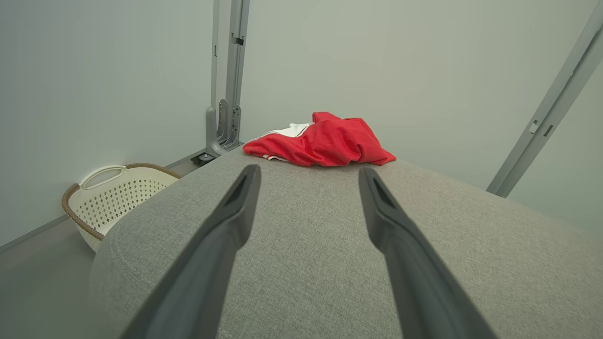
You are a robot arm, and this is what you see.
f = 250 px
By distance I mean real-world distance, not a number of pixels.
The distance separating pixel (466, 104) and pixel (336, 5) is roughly 0.386 meters.
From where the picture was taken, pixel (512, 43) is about 0.486 meters away.
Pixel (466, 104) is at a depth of 0.561 meters.
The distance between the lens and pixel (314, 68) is 0.656 meters.
